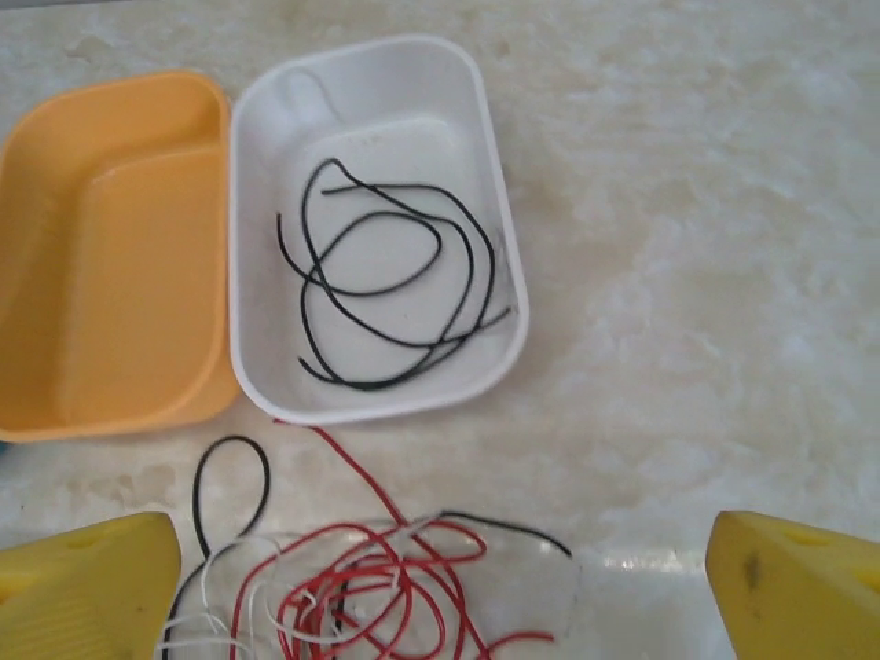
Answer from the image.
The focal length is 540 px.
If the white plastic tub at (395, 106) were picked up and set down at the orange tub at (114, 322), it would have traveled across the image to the left.
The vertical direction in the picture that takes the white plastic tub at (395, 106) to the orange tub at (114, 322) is down.
